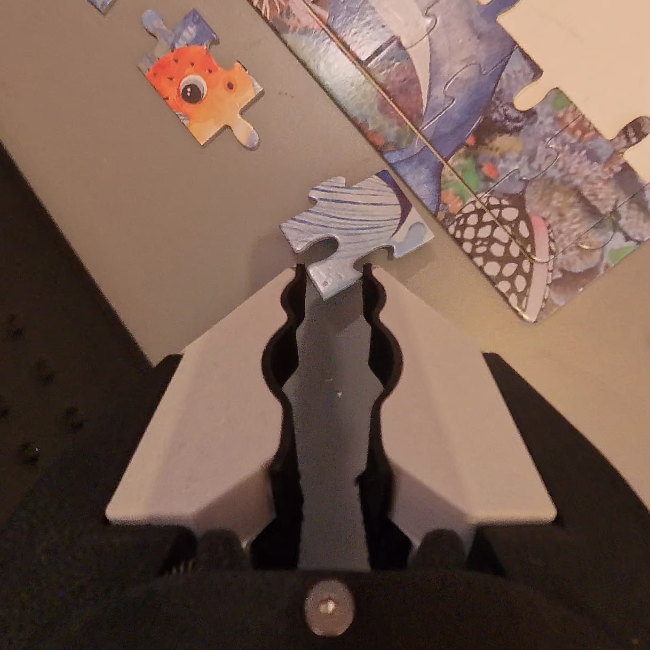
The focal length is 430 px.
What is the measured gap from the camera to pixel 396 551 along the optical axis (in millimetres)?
165

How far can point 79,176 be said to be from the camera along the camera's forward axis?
0.610 feet

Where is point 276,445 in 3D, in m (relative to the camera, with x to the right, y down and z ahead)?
(-0.008, 0.020, 0.074)

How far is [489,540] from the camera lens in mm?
61

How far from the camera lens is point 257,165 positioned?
0.569ft

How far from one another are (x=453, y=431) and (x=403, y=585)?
30 millimetres

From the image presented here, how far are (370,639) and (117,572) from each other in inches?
1.32

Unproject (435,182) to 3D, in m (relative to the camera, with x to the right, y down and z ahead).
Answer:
(0.042, -0.054, 0.161)

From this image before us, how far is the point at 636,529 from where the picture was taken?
2.42 inches

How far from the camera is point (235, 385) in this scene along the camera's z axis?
86 mm

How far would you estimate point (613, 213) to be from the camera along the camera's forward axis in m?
0.151

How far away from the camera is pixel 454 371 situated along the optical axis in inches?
3.50

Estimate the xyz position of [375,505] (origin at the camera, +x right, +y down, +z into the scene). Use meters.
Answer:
(0.020, 0.069, 0.166)

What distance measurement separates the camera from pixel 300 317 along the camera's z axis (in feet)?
0.426
